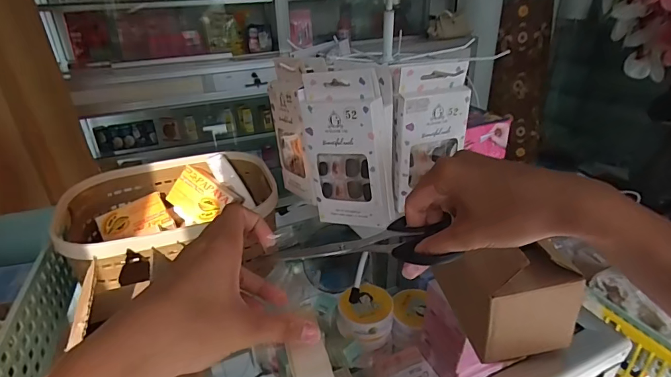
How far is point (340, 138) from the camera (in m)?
0.36
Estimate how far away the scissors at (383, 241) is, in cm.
30.5
